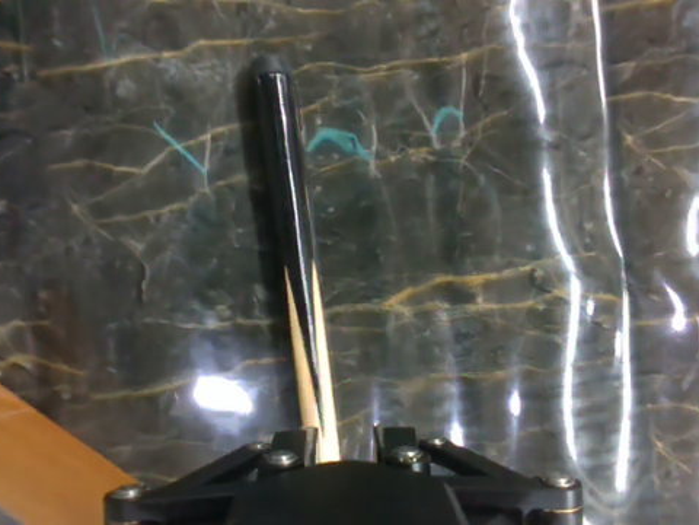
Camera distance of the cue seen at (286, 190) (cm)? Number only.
29.6
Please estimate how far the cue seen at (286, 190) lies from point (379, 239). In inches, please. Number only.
1.9
